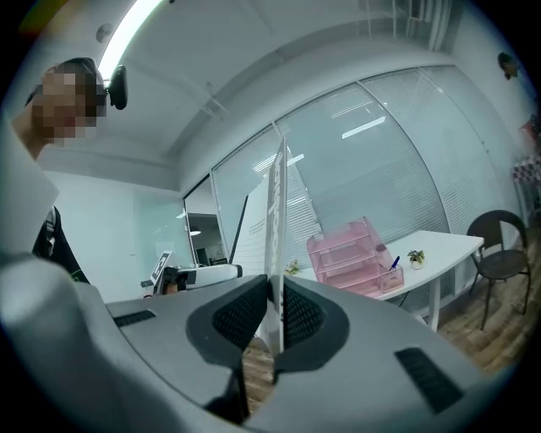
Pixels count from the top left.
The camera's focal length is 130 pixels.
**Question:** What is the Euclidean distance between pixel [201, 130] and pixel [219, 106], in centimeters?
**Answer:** Approximately 84.9 cm.

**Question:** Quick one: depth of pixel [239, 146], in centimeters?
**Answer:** Approximately 148.4 cm.

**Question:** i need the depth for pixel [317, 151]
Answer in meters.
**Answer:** Approximately 1.051 m.

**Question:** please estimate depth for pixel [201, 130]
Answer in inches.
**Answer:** Approximately 77.8 in.

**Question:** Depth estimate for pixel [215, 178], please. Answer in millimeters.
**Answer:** Approximately 1673 mm.

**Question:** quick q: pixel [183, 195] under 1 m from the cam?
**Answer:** No.

